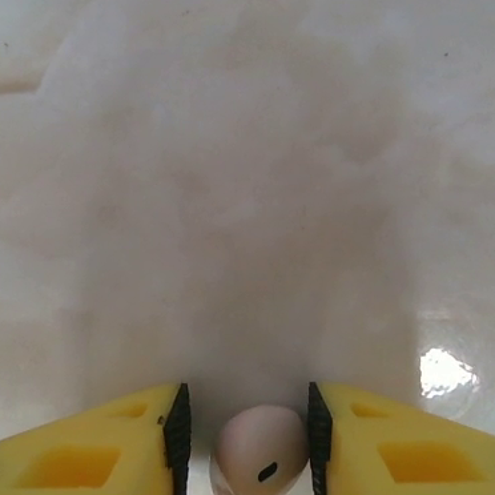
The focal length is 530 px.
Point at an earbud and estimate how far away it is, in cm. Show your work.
Position in the image: (260, 458)
Edges: (232, 494), (289, 409)
Span in the image = √((289 − 232)² + (494 − 409)²) = 102 px
Real span ≈ 1.7 cm
Distance = focal length × real span ÷ span in the image = 530 × 1.7 ÷ 102 = 8.8 cm
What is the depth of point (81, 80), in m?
0.08
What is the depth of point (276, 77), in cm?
8.3
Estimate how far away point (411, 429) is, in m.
0.07
